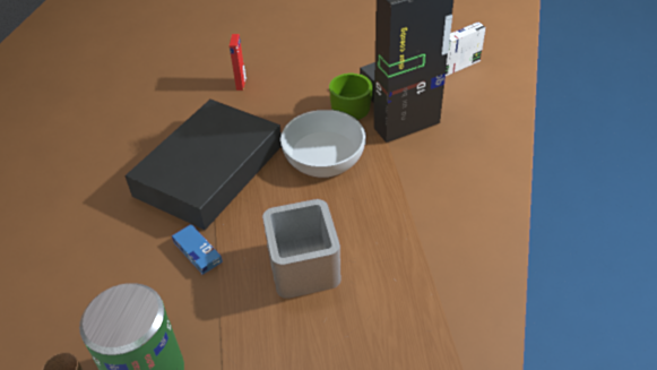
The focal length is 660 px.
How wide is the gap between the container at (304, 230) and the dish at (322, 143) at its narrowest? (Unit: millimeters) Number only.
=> 84
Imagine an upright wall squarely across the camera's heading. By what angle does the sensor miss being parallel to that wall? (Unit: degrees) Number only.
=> 46
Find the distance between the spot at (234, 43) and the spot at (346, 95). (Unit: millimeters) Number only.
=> 178
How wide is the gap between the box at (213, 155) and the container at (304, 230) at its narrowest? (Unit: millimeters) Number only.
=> 84
